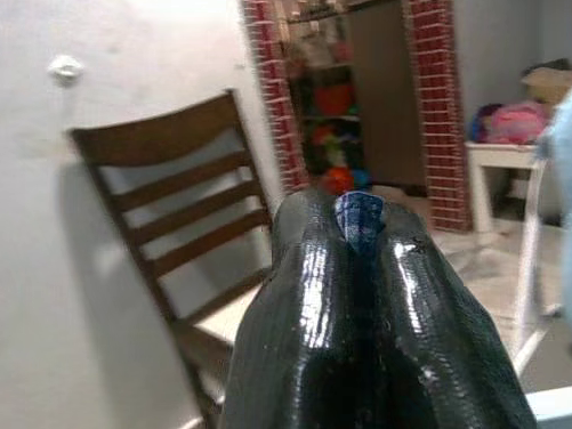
Query: So how far away from us is the spot at pixel [239, 346] in this picture?
Result: I'd estimate 6.6 centimeters.
Query: Camera-to-spot at pixel [97, 351] range?
Result: I'd say 101.7 centimeters.
Query: I need to know which is nearer the camera, the spot at pixel [10, 91] or the spot at pixel [323, 235].
Result: Pretty sure it's the spot at pixel [323, 235].
Query: Estimate how far from the lens the spot at pixel [69, 102] is.
Result: Depth: 94.2 centimeters.
Query: Between the spot at pixel [97, 351] and the spot at pixel [69, 102], how far is it?
Result: 51.9 centimeters or so.
Query: How far away does the spot at pixel [34, 137] sit from the point where this was shot?
Result: I'd estimate 91.5 centimeters.
Query: Let me know the depth of the spot at pixel [107, 148].
Result: Close to 96.6 centimeters.
